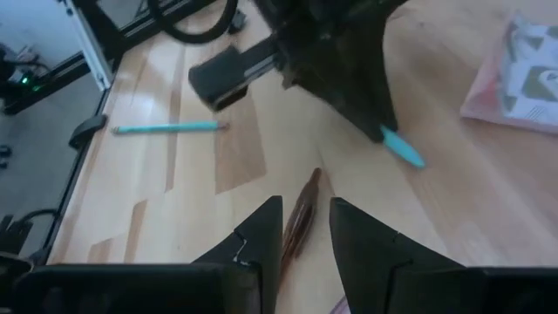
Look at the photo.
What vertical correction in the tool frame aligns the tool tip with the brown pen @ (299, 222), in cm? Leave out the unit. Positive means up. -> -4.6
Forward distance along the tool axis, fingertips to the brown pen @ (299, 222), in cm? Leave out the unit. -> 5.9
